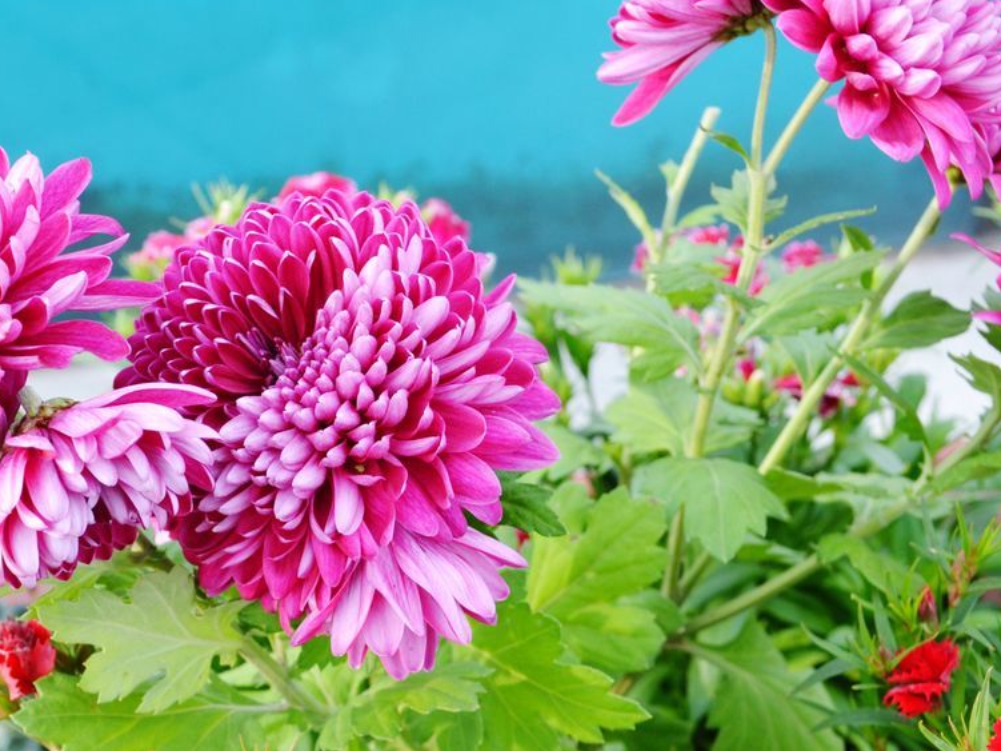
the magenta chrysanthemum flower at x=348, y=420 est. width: 10 centimeters.
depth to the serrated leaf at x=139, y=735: 48 centimeters.
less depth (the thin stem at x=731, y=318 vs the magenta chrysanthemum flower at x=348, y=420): The magenta chrysanthemum flower.
